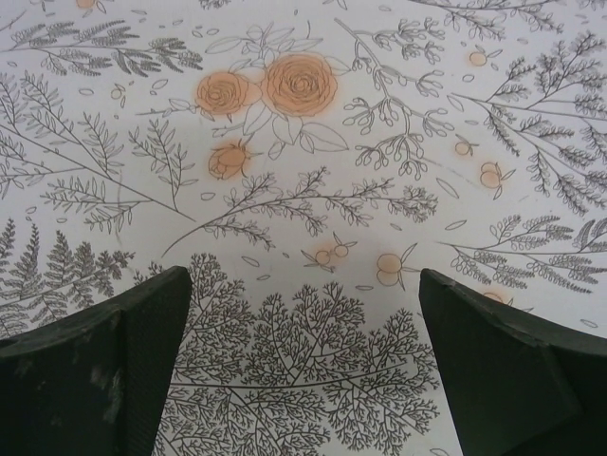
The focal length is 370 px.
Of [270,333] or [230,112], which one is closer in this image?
[270,333]

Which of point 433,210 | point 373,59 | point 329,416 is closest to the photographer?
point 329,416

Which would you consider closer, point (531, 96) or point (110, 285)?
point (110, 285)

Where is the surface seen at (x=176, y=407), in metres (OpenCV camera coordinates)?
(-0.052, 0.076, 0.157)

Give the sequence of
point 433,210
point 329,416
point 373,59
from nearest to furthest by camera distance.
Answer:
point 329,416 < point 433,210 < point 373,59

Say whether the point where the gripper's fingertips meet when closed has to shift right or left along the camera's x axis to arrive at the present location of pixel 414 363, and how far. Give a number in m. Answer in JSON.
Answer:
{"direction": "right", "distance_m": 0.048}

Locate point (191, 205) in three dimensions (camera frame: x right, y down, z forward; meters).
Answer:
(-0.053, -0.011, 0.181)

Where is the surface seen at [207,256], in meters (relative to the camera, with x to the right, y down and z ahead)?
(-0.043, 0.013, 0.174)

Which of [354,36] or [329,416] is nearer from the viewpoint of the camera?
[329,416]

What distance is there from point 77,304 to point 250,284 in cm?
8.0

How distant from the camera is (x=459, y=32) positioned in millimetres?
203

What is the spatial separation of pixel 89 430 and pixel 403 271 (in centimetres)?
13.1

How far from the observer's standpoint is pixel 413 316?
6.47 inches

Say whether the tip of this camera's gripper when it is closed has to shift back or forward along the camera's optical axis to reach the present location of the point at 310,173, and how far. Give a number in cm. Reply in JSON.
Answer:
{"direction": "forward", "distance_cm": 3.4}

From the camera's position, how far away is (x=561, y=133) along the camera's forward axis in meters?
0.186

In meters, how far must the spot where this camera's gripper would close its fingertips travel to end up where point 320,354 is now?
0.039

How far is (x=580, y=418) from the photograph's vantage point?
0.199ft

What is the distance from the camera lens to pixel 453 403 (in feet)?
0.370

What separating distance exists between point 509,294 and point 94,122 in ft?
0.728

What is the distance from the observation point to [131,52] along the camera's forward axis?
0.205 m

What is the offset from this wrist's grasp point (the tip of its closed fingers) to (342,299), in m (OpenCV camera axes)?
(0.018, 0.013, 0.018)

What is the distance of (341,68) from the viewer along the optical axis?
0.199 m

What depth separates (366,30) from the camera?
0.205 meters

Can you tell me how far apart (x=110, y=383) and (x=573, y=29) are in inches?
10.61

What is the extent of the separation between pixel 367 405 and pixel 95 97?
20.5 centimetres

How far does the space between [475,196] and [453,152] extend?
2.5cm

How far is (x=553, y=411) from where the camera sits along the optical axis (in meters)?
0.067
